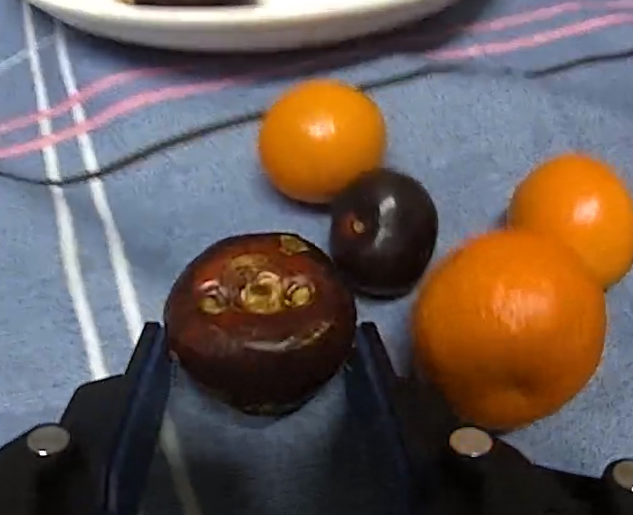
Seen from the camera, the spot at pixel [307, 212] lies at a depth of 16cm.
Taking the spot at pixel [529, 181] as the reference, the spot at pixel [465, 24] is farther away by 7cm.
The spot at pixel [584, 211] lies at roughly 13cm from the camera.
The spot at pixel [461, 38] is at a depth of 21cm.
The spot at pixel [215, 410] lies at roughly 13cm from the camera.
